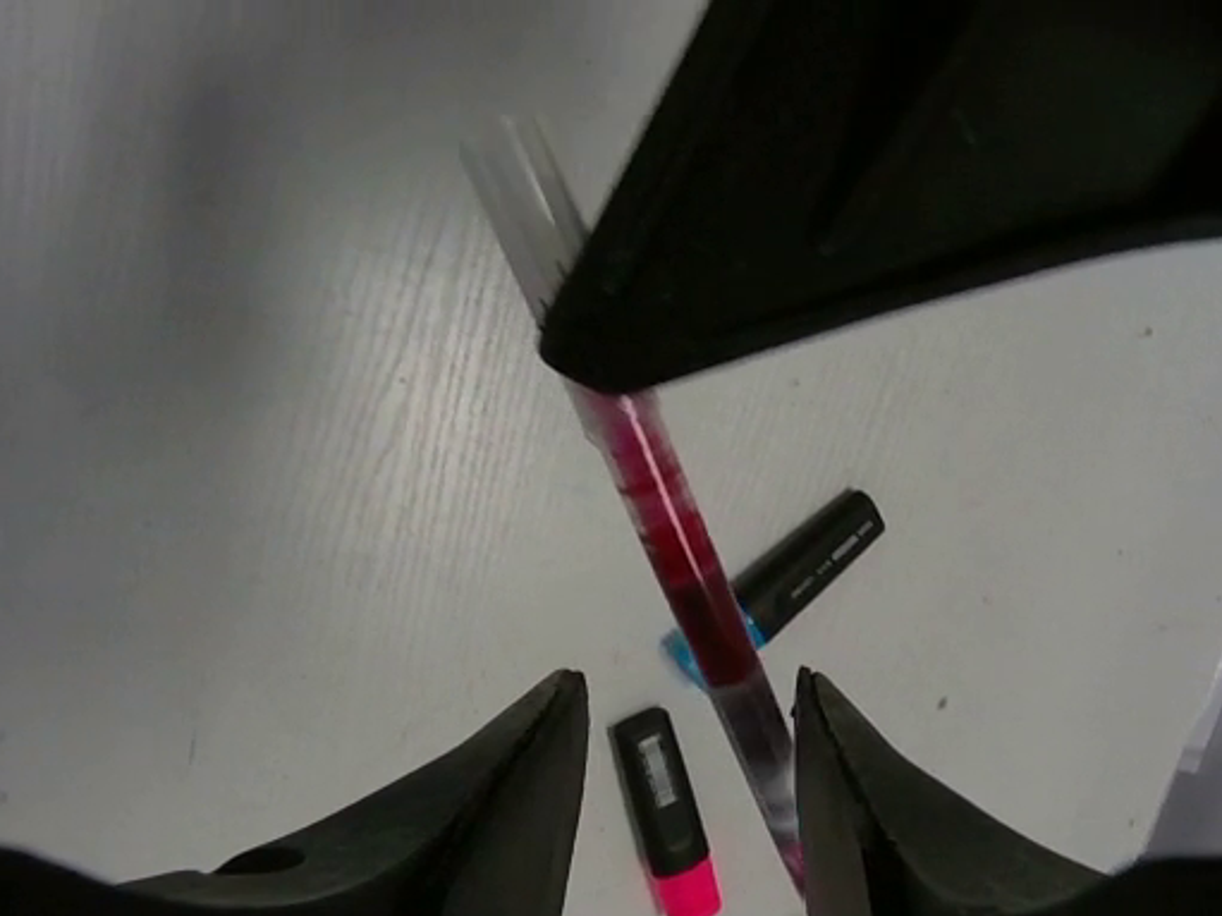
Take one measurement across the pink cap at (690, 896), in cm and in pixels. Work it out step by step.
True size ≈ 2.6 cm
Edges: (660, 908), (716, 886)
Size in the image = √((716 − 660)² + (908 − 886)²) = 60 px
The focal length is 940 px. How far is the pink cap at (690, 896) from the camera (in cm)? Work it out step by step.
Depth = focal length × true size ÷ size in the image = 940 × 2.6 ÷ 60 = 40.7 cm
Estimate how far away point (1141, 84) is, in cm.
10.0
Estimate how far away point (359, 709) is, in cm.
32.7
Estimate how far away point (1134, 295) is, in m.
0.441
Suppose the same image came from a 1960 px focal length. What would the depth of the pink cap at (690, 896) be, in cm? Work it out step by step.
Depth = focal length × true size ÷ size in the image = 1960 × 2.6 ÷ 60 = 84.9 cm
